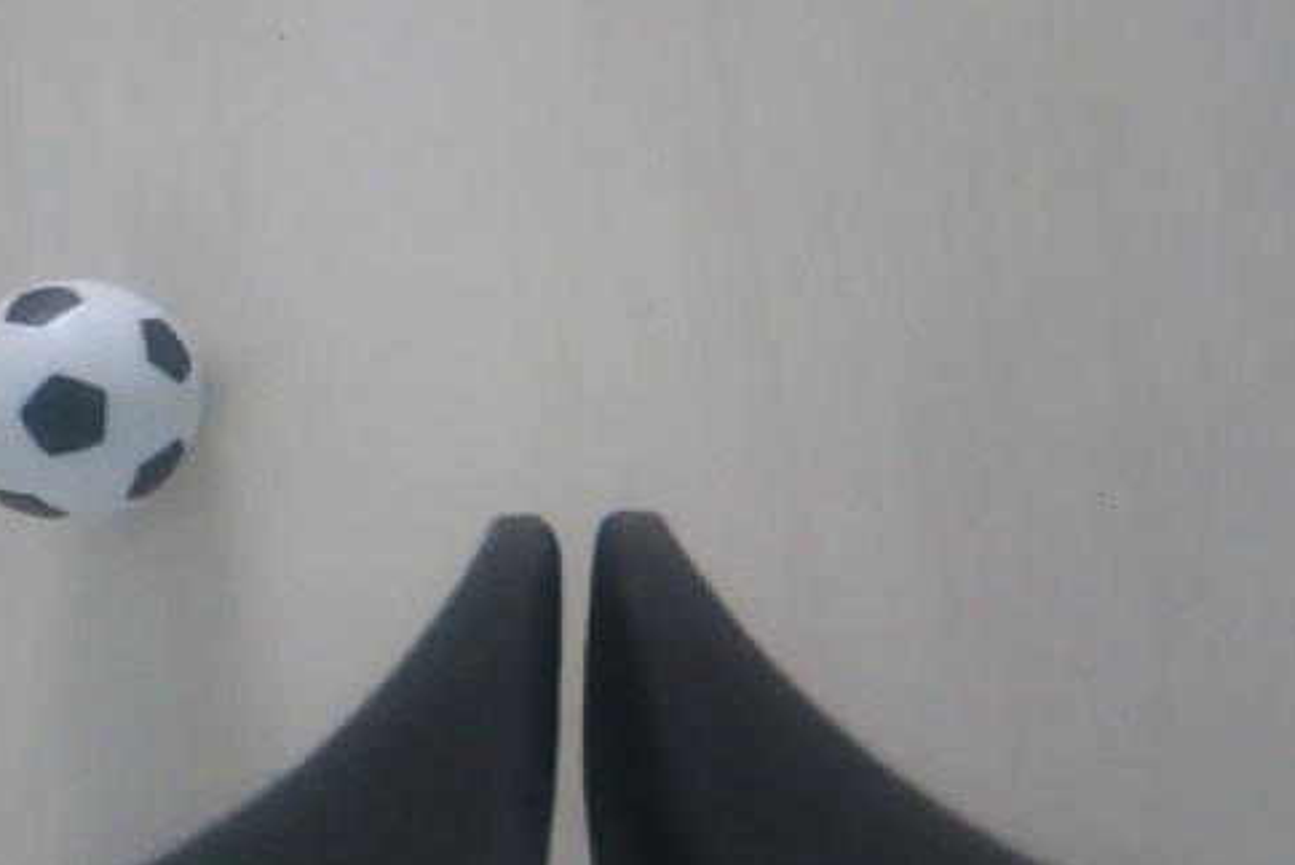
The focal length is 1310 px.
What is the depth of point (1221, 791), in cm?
16.4
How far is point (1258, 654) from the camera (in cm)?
16.3
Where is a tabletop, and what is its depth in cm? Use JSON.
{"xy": [1012, 145], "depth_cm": 17.2}
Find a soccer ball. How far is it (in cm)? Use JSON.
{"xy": [70, 400], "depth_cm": 18.0}
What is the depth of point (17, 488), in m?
0.184
